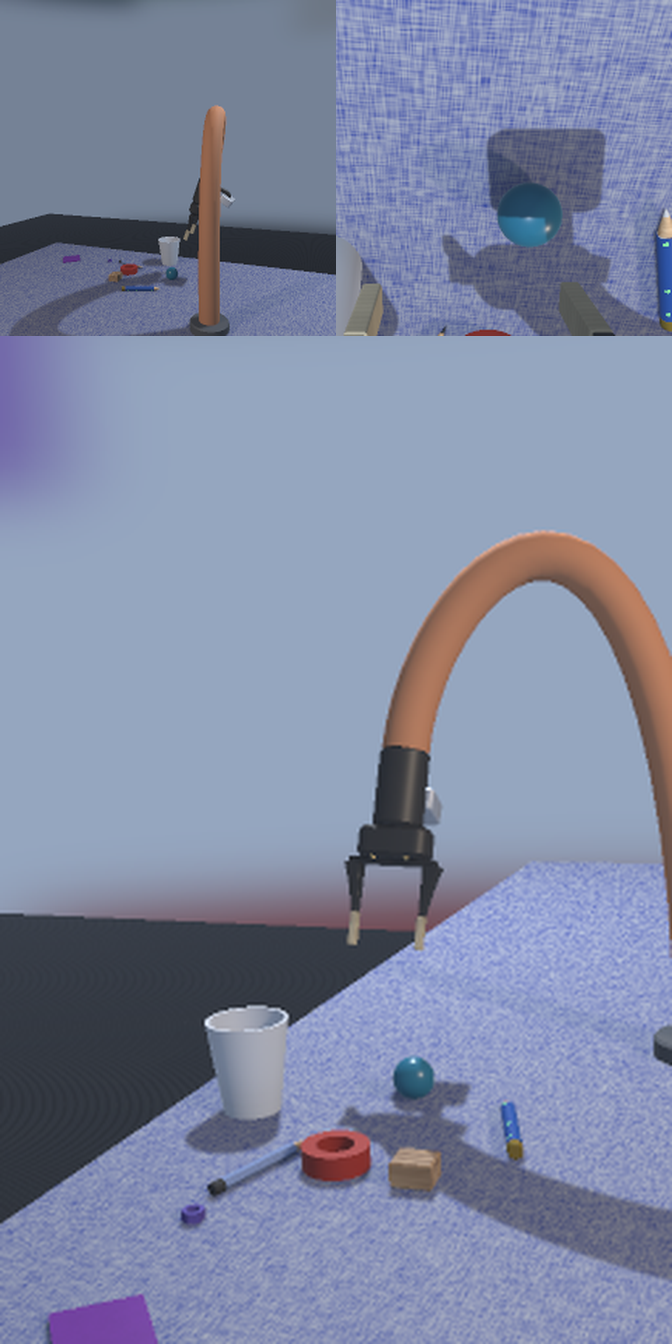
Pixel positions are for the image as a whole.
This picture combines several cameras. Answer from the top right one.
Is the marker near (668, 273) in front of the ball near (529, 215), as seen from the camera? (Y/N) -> N
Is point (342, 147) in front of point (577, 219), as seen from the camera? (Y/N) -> Y
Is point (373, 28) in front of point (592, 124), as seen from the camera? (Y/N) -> Y
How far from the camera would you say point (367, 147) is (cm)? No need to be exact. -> 26
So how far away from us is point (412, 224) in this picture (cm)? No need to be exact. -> 29
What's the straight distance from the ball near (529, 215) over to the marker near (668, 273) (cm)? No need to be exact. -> 12
